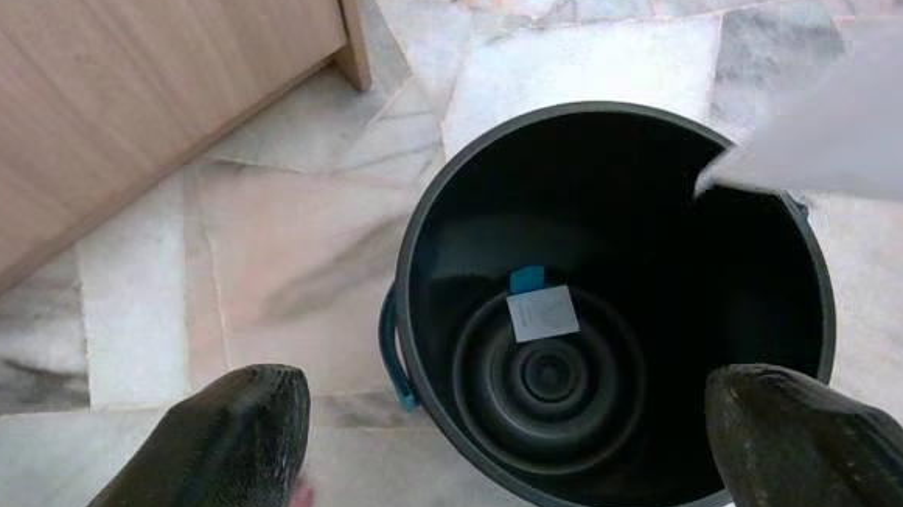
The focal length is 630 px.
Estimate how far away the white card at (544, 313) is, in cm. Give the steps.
Actual size ≈ 6.7 cm
Opposite edges: (512, 320), (571, 308)
Size in pixels = √((571 − 512)² + (320 − 308)²) = 60 px
Distance = focal length × actual size / size in pixels = 630 × 6.7 / 60 = 70.3 cm
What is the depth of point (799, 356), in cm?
43.2
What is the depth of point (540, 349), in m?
0.68
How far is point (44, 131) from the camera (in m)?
0.52
